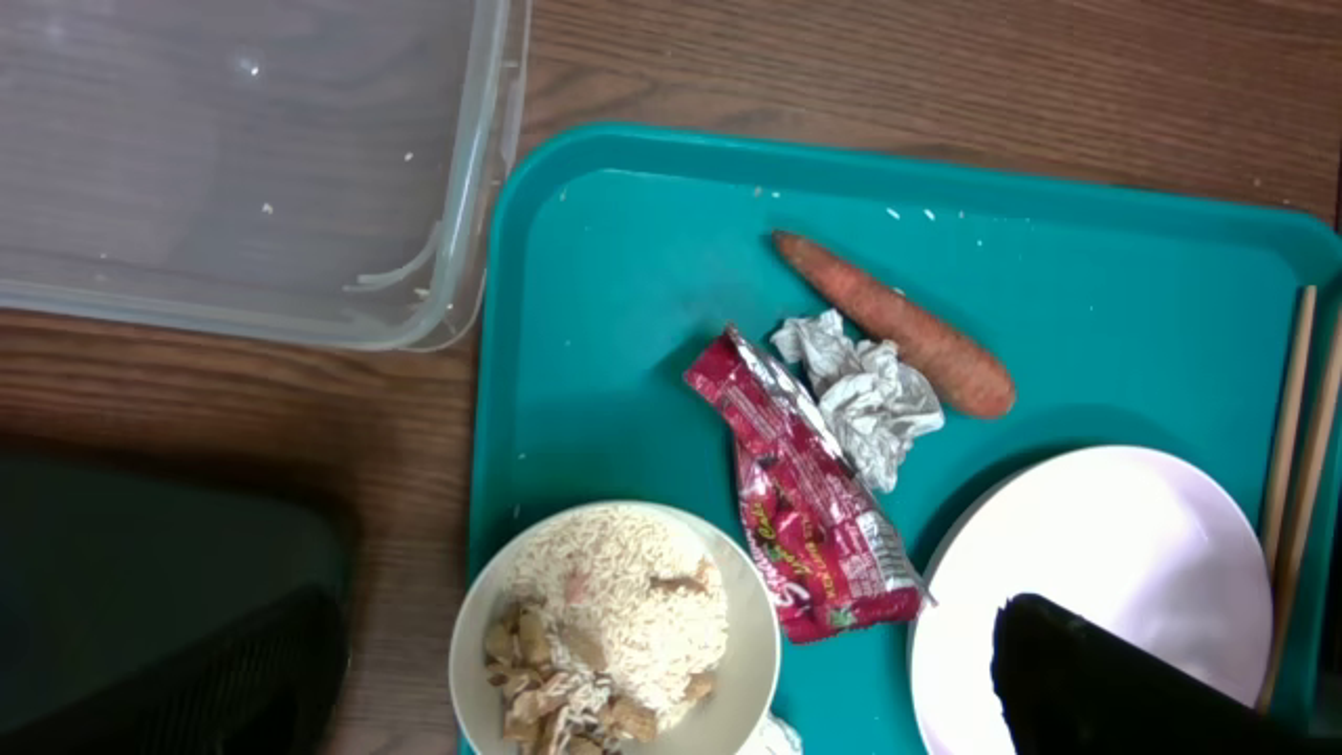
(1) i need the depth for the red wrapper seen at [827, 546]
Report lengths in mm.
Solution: It's roughly 273 millimetres from the lens.
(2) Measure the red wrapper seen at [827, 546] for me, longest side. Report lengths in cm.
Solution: It comes to about 13.1 centimetres.
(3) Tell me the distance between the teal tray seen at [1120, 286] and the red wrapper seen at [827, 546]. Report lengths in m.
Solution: Somewhere around 0.196 metres.
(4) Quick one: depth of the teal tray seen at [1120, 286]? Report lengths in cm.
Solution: Approximately 32.4 centimetres.
